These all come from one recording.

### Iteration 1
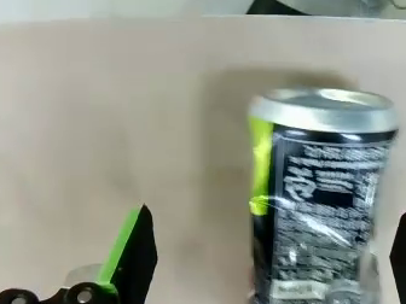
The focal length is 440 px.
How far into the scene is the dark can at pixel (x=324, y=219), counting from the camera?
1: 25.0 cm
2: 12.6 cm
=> 2
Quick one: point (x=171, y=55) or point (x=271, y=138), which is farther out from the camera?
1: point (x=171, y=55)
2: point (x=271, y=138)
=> 1

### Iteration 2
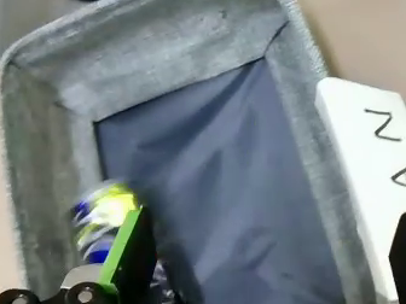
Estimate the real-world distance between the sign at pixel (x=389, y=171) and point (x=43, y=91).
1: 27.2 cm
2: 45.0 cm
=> 1
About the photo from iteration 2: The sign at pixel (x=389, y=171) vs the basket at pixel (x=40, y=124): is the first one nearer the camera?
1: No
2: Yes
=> 2
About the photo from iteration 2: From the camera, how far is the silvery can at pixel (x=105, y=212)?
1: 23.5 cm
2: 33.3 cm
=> 2
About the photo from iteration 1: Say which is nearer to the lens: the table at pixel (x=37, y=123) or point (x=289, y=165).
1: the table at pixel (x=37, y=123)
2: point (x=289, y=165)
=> 2
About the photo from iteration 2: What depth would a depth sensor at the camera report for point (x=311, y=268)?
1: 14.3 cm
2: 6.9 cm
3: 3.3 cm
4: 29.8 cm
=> 4
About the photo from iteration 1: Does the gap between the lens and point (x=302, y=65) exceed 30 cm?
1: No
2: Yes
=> 1
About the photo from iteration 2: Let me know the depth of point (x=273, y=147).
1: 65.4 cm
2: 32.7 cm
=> 2
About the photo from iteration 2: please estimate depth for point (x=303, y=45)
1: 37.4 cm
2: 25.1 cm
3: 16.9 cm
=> 2
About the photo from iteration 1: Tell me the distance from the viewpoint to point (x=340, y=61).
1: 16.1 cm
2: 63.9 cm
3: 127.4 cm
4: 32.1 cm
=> 1
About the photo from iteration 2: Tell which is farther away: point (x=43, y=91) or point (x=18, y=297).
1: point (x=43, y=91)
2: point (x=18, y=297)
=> 1
